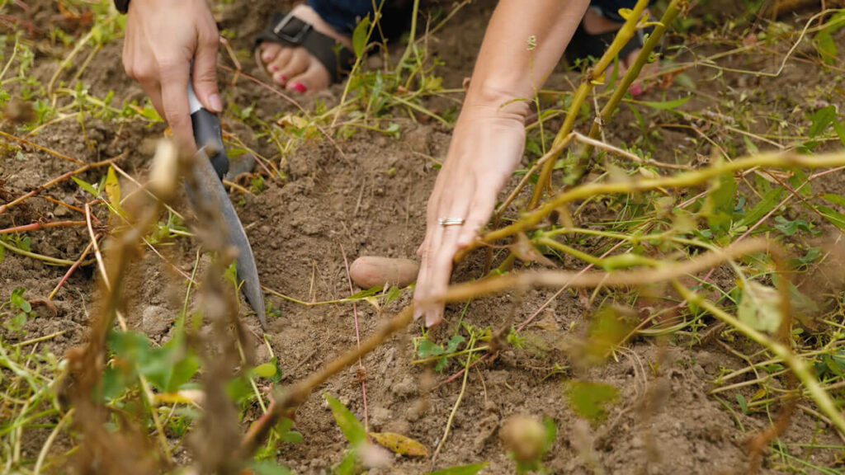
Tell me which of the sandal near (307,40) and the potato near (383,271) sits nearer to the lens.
The potato

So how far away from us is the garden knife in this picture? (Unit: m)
About 0.684m

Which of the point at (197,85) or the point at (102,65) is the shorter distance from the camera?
The point at (197,85)

